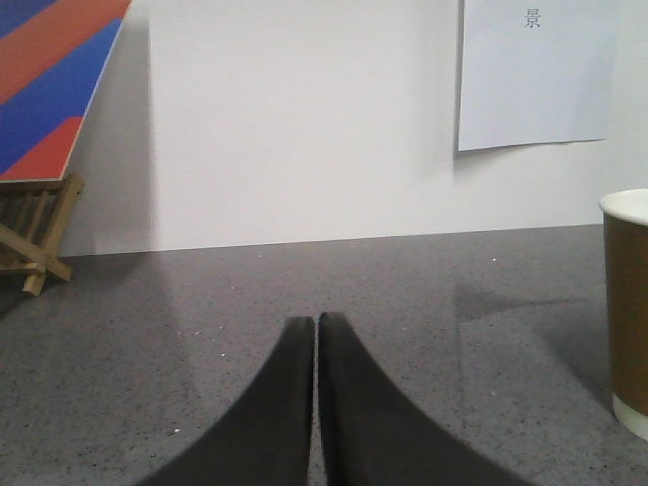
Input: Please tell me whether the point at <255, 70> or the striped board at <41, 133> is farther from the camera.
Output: the point at <255, 70>
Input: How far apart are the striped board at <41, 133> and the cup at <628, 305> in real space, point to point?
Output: 513 mm
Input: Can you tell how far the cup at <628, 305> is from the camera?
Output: 286 mm
